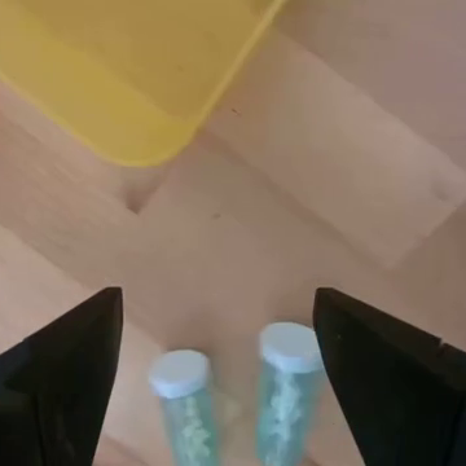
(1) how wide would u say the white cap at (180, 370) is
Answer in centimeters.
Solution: 2.8 centimeters.
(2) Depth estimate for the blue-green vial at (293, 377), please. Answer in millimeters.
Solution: 174 millimeters.
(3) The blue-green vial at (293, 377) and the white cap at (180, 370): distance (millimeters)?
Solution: 49 millimeters.
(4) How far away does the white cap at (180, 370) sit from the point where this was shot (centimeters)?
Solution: 18.7 centimeters.
